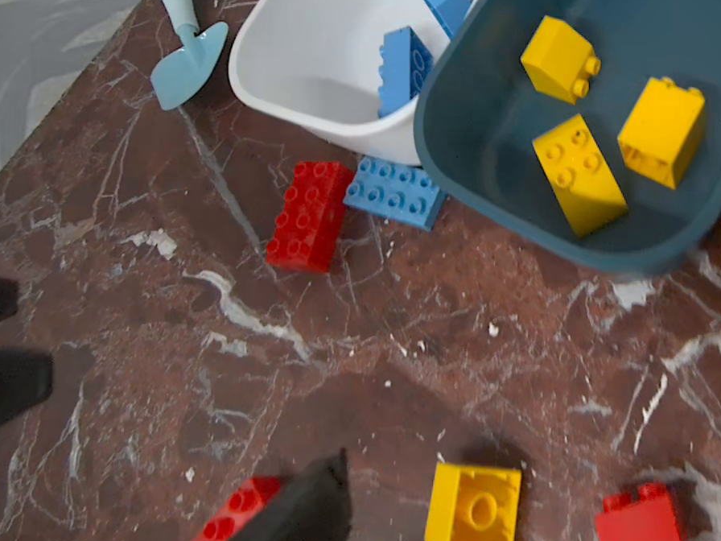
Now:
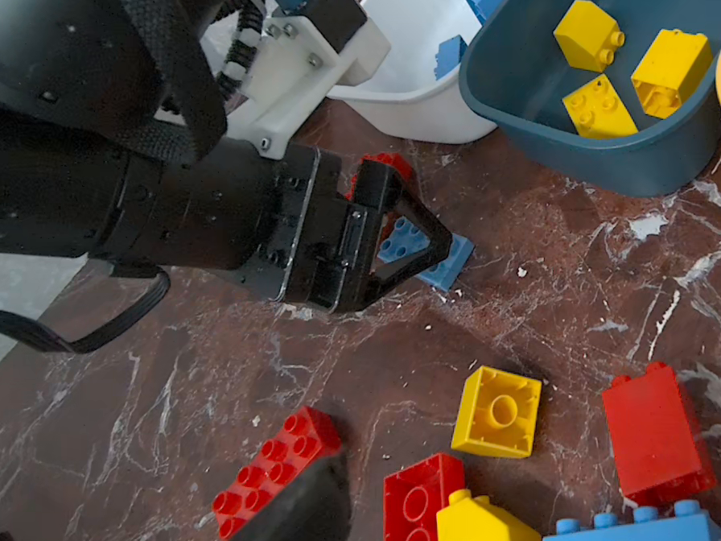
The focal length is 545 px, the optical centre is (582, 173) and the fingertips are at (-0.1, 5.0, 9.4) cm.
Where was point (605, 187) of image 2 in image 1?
[591, 265]
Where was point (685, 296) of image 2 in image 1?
[673, 383]
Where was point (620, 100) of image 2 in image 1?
[603, 157]
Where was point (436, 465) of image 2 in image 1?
out of view
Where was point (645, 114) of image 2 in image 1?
[631, 176]
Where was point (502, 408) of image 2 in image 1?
[482, 508]
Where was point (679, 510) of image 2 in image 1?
out of view
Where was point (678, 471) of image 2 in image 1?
out of view
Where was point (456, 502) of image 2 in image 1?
out of view
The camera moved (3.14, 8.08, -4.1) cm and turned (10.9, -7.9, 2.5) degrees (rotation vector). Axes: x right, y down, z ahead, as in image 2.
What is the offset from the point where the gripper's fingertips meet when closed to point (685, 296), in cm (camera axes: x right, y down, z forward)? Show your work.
In image 1: (673, 383)
Lens distortion: small
With the camera's turn undone = (673, 383) rotated by (-10.9, 7.9, -2.5) degrees = (779, 517)
Shift in y = 517 − 296 = 221 px
Pixels from centre = 517 − 173 = 344 px
Depth = (focal length × move down − pixels from centre × move ahead) ÷ shift = (545 × 8.08 − 344 × (-4.1)) ÷ 221 = (4403.6 − (-1410.4)) ÷ 221 = 5814 ÷ 221 = 26.3 cm
Right of the camera ≈ 5.0 cm
Down from the camera ≈ 5.5 cm
From the fingertips = (right, down, depth) − fingertips = (5.0, 5.5, 26.3) − (-0.1, 5.0, 9.4) = (5.1, 0.5, 16.9) cm
If I closed now, would that point be between the fingertips? no
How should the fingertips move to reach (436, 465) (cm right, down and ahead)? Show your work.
In image 1: out of view, so can't triangulate
Estimated depth ≈ 25.4 cm
Right of the camera ≈ -6.8 cm
Down from the camera ≈ 12.7 cm
From the fingertips = (right, down, depth) − fingertips = (-6.8, 12.7, 25.4) − (-0.1, 5.0, 9.4) = (-6.7, 7.7, 16.0) cm
If I closed now, would that point be between the fingertips? no
